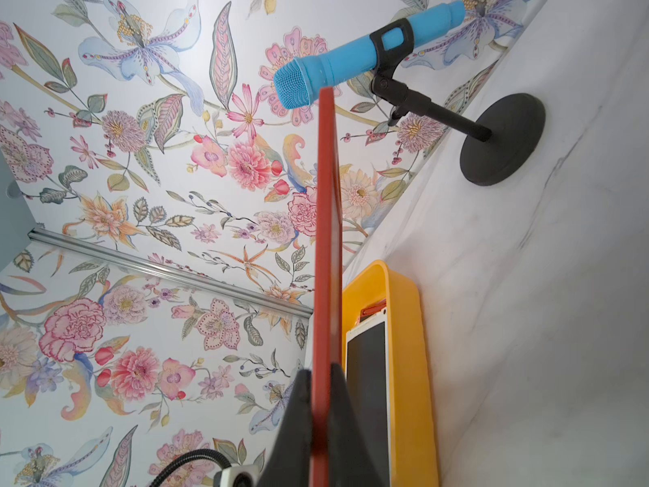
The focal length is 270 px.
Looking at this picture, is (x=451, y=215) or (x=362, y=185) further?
(x=362, y=185)

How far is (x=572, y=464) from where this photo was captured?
217 mm

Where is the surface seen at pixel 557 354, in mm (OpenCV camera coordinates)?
(198, 88, 245)

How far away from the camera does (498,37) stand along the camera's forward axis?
0.428 meters

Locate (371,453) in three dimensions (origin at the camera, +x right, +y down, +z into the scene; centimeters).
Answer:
(6.5, 27.3, 39.5)

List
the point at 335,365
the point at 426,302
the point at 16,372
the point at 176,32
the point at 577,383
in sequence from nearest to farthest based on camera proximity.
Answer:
the point at 335,365
the point at 577,383
the point at 426,302
the point at 176,32
the point at 16,372

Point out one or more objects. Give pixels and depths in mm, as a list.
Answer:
- yellow storage box (408, 296): 407 mm

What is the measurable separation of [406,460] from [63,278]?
102.3cm

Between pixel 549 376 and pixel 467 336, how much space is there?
0.091m

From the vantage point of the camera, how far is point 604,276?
0.229 m

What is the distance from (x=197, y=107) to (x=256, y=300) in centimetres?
64.9

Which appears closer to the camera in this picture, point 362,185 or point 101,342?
point 362,185

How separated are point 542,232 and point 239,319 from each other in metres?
0.889

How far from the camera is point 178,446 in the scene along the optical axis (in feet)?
2.319

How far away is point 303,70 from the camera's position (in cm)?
28.7

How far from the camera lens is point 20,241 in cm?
77.7

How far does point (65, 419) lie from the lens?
643mm

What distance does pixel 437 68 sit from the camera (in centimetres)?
46.2
